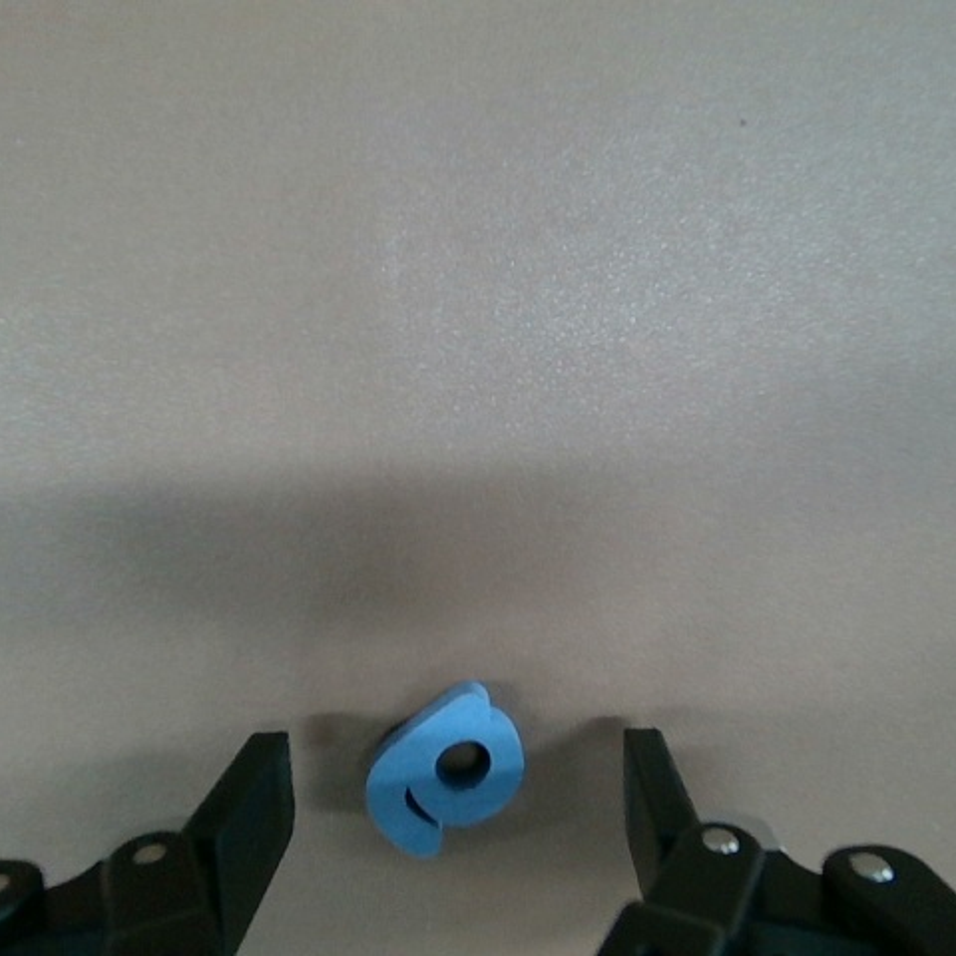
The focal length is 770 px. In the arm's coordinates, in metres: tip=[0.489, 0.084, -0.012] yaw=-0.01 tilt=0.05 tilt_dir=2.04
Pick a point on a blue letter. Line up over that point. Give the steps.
Blue letter: at (447, 765)
Going straight down, the gripper lands at: (455, 761)
Error right in the image: about -0.001 m
Error up in the image: about 0.002 m
Image right, in the arm's axes = (cos(yaw), sin(yaw)) = (cos(-0.01), sin(-0.01)) = (1.000, -0.010)
Image up, in the arm's axes = (-sin(yaw), cos(yaw)) = (0.010, 1.000)
Move = error right * image right + error up * image up = -0.001 * (1.000, -0.010) + 0.002 * (0.010, 1.000) = (-0.001, 0.002) m
Goal = tip + move = (0.489, 0.084) + (-0.001, 0.002) = (0.488, 0.086) m
Distance to move = sqrt((-0.001)^2 + 0.002^2) = 0.002 m
Already lined up (within 0.02 m)? 0.002 < 0.02, so yes
